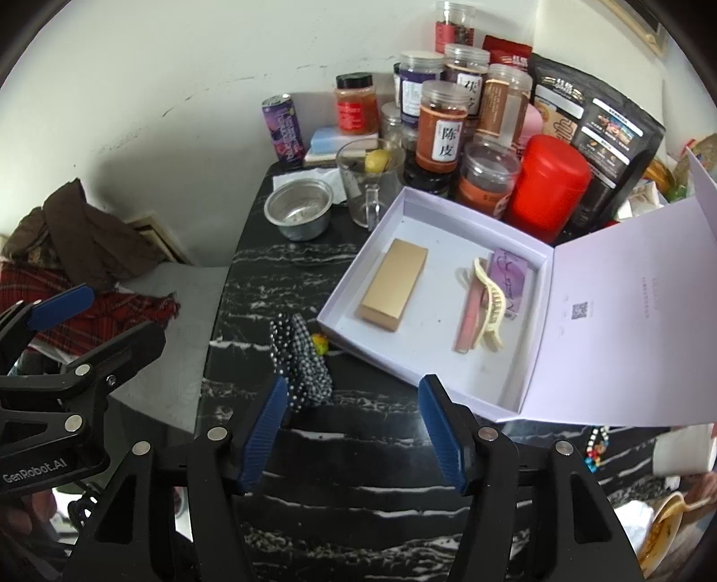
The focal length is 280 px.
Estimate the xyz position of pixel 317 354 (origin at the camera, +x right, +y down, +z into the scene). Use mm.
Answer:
(-38, 52, 289)

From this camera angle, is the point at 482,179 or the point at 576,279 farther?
the point at 482,179

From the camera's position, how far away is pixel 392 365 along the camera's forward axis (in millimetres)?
257

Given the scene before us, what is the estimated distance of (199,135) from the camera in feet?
1.444

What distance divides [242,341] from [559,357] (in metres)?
0.357

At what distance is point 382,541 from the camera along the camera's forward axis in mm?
212

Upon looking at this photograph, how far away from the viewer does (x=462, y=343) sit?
0.289 meters

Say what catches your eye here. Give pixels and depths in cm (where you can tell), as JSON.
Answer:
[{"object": "gold rectangular carton", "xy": [393, 282], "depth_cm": 30.1}, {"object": "open lilac cardboard box", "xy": [359, 296]}]

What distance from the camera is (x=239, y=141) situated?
0.466 metres

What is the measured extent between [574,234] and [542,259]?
151mm

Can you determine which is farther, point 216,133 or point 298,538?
point 216,133

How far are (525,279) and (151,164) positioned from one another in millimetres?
820

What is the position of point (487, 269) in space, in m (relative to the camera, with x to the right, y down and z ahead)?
(0.178, -0.047, 0.334)

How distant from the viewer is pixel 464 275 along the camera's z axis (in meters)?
0.338

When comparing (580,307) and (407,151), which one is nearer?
(580,307)

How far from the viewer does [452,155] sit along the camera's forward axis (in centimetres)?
29.8

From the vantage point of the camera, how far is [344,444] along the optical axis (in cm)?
26.6

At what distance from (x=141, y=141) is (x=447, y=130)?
2.140ft
